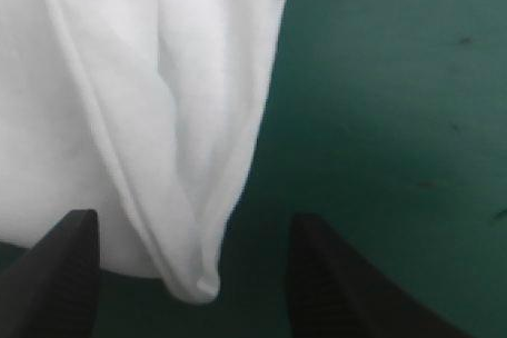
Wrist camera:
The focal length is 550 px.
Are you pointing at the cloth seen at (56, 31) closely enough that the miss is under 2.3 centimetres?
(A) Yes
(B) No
B
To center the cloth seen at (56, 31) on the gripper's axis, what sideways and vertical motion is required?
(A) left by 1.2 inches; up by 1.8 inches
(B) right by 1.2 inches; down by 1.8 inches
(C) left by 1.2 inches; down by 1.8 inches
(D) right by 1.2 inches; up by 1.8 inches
A
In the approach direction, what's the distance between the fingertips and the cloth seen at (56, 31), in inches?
0.7 inches.
